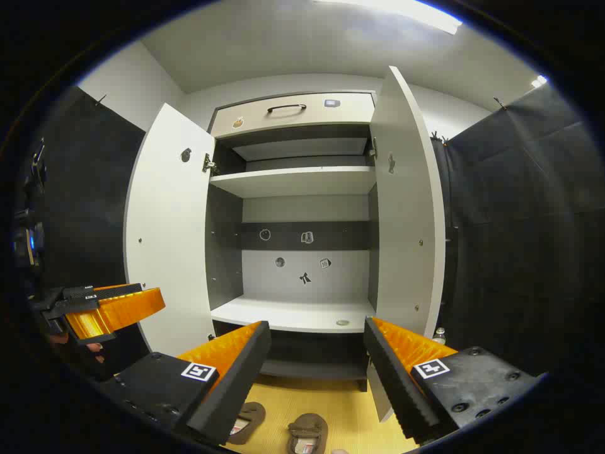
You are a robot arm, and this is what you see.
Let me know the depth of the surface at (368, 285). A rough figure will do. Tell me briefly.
70 centimeters or so.

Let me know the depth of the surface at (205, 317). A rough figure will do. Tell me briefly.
45 centimeters or so.

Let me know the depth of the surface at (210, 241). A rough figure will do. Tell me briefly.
55 centimeters or so.

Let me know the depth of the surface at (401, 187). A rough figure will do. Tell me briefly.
29 centimeters or so.

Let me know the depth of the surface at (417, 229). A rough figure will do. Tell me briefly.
23 centimeters or so.

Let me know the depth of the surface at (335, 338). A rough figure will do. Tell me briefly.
64 centimeters or so.

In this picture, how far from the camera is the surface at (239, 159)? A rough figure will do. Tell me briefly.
73 centimeters, roughly.

